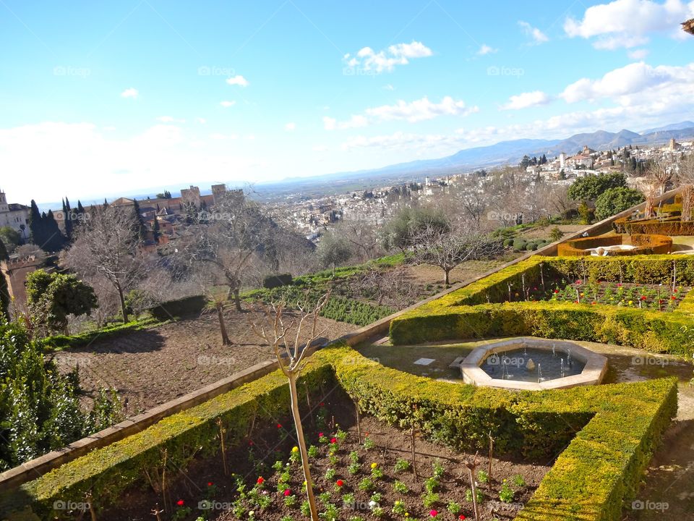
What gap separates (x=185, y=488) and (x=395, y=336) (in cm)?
600

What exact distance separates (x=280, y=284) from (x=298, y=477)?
16.9 meters

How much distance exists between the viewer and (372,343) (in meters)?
11.1

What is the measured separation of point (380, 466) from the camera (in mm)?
6145

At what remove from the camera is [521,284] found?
1401 cm

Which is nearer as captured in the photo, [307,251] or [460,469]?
[460,469]

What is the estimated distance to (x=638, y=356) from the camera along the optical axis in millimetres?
8969

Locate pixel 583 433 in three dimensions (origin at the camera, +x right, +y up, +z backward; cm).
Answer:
(279, -204, -539)

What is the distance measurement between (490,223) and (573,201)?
820 centimetres

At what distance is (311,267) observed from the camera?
110 feet

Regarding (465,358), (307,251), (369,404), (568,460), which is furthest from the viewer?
(307,251)

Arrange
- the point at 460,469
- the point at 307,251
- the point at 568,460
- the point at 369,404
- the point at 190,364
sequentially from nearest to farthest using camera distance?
1. the point at 568,460
2. the point at 460,469
3. the point at 369,404
4. the point at 190,364
5. the point at 307,251

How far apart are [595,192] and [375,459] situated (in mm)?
32019

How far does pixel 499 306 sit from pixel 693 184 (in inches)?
844

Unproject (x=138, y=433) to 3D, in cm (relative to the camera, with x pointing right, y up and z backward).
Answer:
(-297, -247, -650)

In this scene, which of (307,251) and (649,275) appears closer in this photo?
(649,275)

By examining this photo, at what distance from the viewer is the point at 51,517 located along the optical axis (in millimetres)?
5289

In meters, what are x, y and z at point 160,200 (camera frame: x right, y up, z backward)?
(-31.30, 10.03, -76.75)

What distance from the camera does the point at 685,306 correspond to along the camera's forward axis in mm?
9641

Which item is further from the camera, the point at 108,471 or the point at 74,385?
the point at 74,385

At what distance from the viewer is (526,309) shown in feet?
35.1

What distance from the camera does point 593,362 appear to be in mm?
8102

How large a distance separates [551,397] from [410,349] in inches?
171
